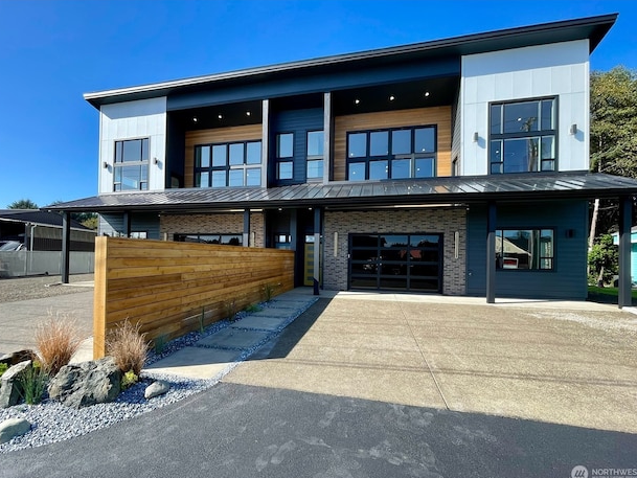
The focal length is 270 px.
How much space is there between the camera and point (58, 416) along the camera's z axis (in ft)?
8.56

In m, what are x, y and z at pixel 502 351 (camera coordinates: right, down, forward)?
(3.12, 1.92, 4.61)

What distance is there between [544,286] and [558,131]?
18.7 feet

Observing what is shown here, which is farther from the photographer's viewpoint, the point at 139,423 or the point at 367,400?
the point at 367,400

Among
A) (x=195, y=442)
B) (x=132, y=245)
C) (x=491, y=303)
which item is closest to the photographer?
(x=195, y=442)

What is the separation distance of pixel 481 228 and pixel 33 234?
27082mm

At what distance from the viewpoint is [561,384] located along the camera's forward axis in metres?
3.46

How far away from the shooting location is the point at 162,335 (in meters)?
4.52

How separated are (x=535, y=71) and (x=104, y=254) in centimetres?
1438

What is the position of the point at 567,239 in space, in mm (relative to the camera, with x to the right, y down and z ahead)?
(9054, 1, 9926)

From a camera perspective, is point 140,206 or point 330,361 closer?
point 330,361

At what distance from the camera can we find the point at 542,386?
3393mm

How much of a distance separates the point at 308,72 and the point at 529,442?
13.3m

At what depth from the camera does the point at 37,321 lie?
5926 millimetres

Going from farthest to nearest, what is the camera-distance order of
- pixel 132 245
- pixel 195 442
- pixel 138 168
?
pixel 138 168 > pixel 132 245 > pixel 195 442

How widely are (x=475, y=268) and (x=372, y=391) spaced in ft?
30.1

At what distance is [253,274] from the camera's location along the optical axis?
26.4ft

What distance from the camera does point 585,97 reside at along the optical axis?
990 centimetres

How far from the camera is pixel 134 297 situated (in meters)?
4.03

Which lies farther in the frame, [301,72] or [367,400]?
[301,72]

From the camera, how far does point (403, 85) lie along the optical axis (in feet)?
36.7

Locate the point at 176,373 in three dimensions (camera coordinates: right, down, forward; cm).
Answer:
(-187, 177, 356)

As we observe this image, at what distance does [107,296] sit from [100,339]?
0.58 metres
